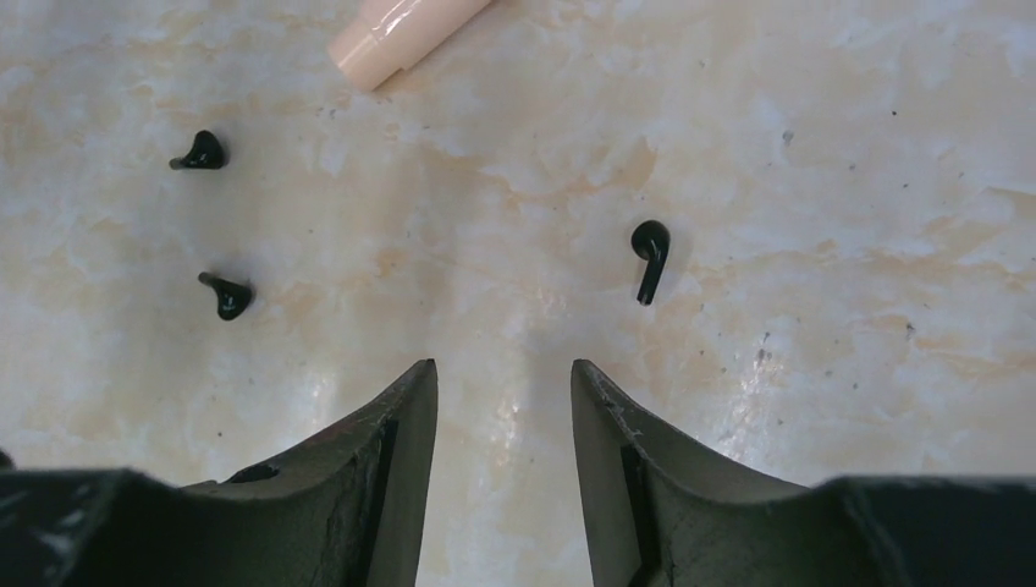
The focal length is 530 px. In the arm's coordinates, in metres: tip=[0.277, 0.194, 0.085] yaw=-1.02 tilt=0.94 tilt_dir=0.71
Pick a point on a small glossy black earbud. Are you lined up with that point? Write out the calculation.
Small glossy black earbud: at (207, 158)
Going straight down, the gripper lands at: (543, 356)
Gap right in the picture: about -0.156 m
Gap up in the picture: about 0.089 m
Picture right, in the arm's axes = (cos(yaw), sin(yaw)) = (cos(-1.02), sin(-1.02)) = (0.523, -0.852)
Picture up, in the arm's axes = (-sin(yaw), cos(yaw)) = (0.852, 0.523)
Move = gap right * picture right + gap up * picture up = -0.156 * (0.523, -0.852) + 0.089 * (0.852, 0.523) = (-0.006, 0.179) m
Target = tip + move = (0.277, 0.194) + (-0.006, 0.179) = (0.271, 0.373) m
Distance to move = sqrt((-0.006)^2 + 0.179^2) = 0.179 m
Lined up (within 0.02 m)? 0.179 >= 0.02, so no
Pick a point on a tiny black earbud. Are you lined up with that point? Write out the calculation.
Tiny black earbud: at (649, 241)
Going straight down, the gripper lands at: (543, 356)
Gap right in the picture: about 0.043 m
Gap up in the picture: about 0.047 m
Picture right, in the arm's axes = (cos(yaw), sin(yaw)) = (cos(-1.02), sin(-1.02)) = (0.523, -0.852)
Picture up, in the arm's axes = (-sin(yaw), cos(yaw)) = (0.852, 0.523)
Move = gap right * picture right + gap up * picture up = 0.043 * (0.523, -0.852) + 0.047 * (0.852, 0.523) = (0.063, -0.012) m
Target = tip + move = (0.277, 0.194) + (0.063, -0.012) = (0.340, 0.182) m
Distance to move = sqrt(0.063^2 + (-0.012)^2) = 0.064 m
Lined up (within 0.02 m)? 0.064 >= 0.02, so no
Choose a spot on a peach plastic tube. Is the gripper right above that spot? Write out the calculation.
Peach plastic tube: at (397, 29)
Going straight down, the gripper lands at: (543, 356)
Gap right in the picture: about -0.053 m
Gap up in the picture: about 0.128 m
Picture right, in the arm's axes = (cos(yaw), sin(yaw)) = (cos(-1.02), sin(-1.02)) = (0.523, -0.852)
Picture up, in the arm's axes = (-sin(yaw), cos(yaw)) = (0.852, 0.523)
Move = gap right * picture right + gap up * picture up = -0.053 * (0.523, -0.852) + 0.128 * (0.852, 0.523) = (0.081, 0.112) m
Target = tip + move = (0.277, 0.194) + (0.081, 0.112) = (0.358, 0.306) m
Distance to move = sqrt(0.081^2 + 0.112^2) = 0.138 m
Lined up (within 0.02 m)? 0.138 >= 0.02, so no
